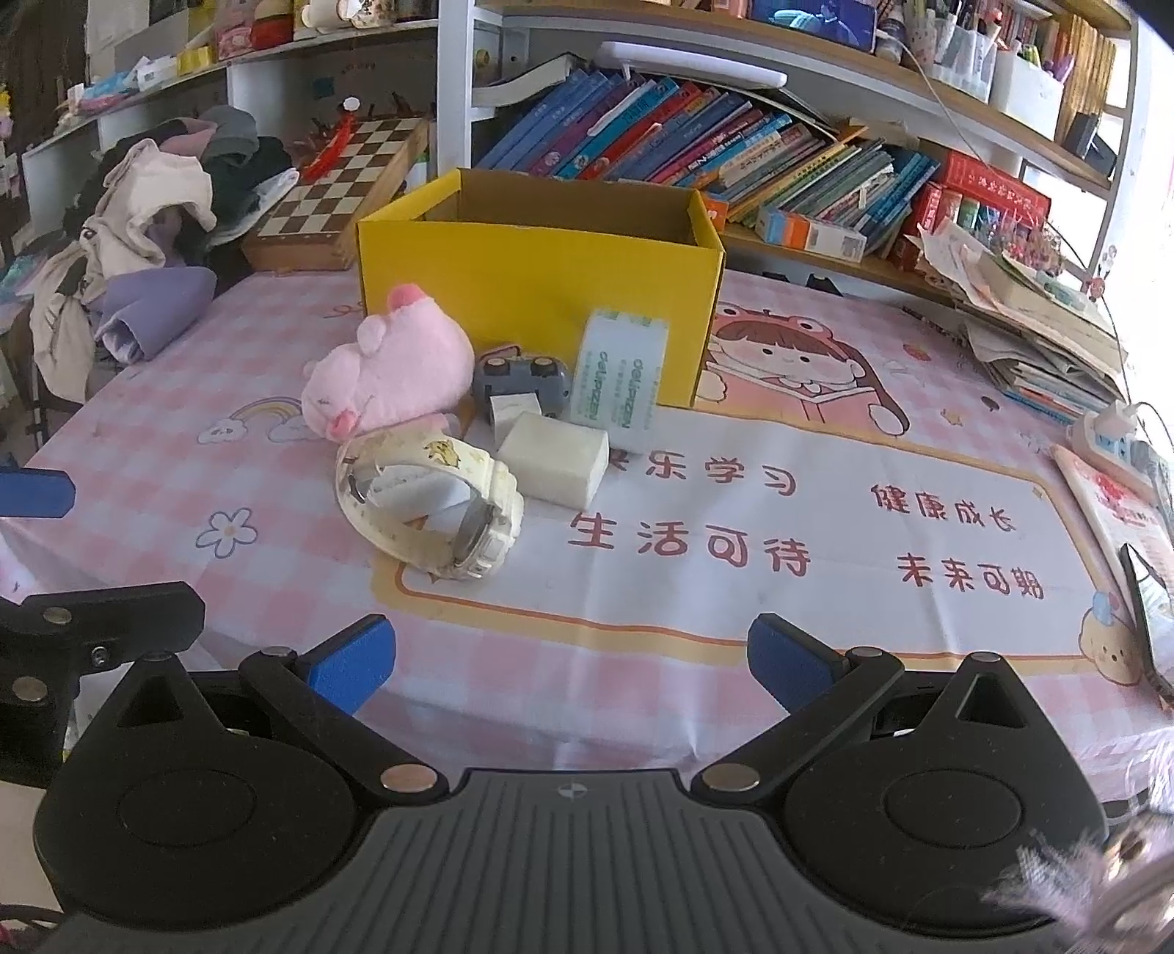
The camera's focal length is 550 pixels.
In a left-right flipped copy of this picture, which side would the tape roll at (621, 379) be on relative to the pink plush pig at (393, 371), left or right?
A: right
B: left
B
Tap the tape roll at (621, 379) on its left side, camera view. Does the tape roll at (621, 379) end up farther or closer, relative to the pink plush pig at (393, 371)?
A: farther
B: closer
A
